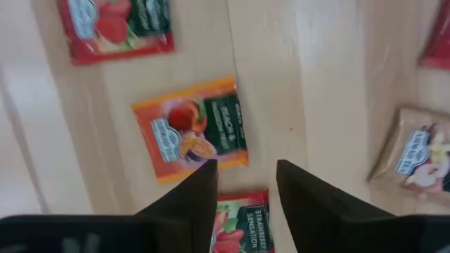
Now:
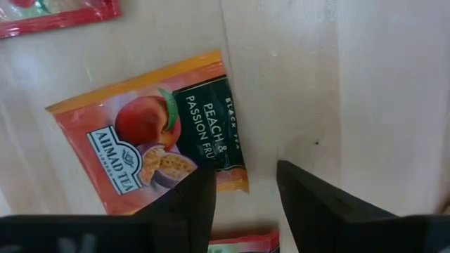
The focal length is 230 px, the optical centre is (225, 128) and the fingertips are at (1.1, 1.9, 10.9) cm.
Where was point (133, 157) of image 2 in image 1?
[176, 138]
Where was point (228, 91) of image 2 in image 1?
[237, 101]
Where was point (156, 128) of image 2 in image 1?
[191, 121]
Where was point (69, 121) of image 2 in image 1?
[140, 113]
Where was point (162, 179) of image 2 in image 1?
[192, 155]
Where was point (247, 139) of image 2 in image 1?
[249, 128]
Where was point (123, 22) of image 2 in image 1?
[174, 54]
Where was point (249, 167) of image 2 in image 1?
[249, 148]
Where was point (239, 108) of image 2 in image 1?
[244, 109]
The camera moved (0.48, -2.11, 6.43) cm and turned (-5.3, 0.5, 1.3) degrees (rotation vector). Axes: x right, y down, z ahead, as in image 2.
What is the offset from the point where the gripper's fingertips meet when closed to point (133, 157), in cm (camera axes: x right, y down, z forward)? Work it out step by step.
Same point in image 1: (176, 138)
Lens distortion: small
Corrected for the turn = (176, 138) rotated by (5.3, -0.5, -1.3) degrees = (174, 118)
Parallax in x = 174 - 133 = 41 px
Pixels from centre = 174 - 225 = -51 px
Depth = (focal length * move right - pixels from centre * move ahead) / parallax = (230 * 0.48 - (-51) * 6.43) / 41 = (110.4 - (-327.93)) / 41 = 438.33 / 41 = 10.7 cm
Right of the camera = (x - centre x) * depth / focal length = (133 - 225) * 10.7 / 230 = -4.3 cm
Down from the camera = (y - centre y) * depth / focal length = (157 - 128) * 10.7 / 230 = 1.3 cm
From the fingertips = (right, down, depth) - fingertips = (-4.3, 1.3, 10.7) - (1.1, 1.9, 10.9) = (-5.4, -0.6, -0.2) cm
Between the fingers? no
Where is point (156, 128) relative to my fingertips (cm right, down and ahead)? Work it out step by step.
Same point in image 1: (191, 121)
Lens distortion: small
Corrected for the turn = (191, 121) rotated by (5.3, -0.5, -1.3) degrees = (188, 100)
Parallax in x = 188 - 156 = 32 px
Pixels from centre = 188 - 225 = -37 px
Depth = (focal length * move right - pixels from centre * move ahead) / parallax = (230 * 0.48 - (-37) * 6.43) / 32 = (110.4 - (-237.91)) / 32 = 348.31 / 32 = 10.9 cm
Right of the camera = (x - centre x) * depth / focal length = (156 - 225) * 10.9 / 230 = -3.3 cm
Down from the camera = (y - centre y) * depth / focal length = (128 - 128) * 10.9 / 230 = 0.0 cm
From the fingertips = (right, down, depth) - fingertips = (-3.3, 0.0, 10.9) - (1.1, 1.9, 10.9) = (-4.4, -1.9, 0.0) cm
Between the fingers? maybe
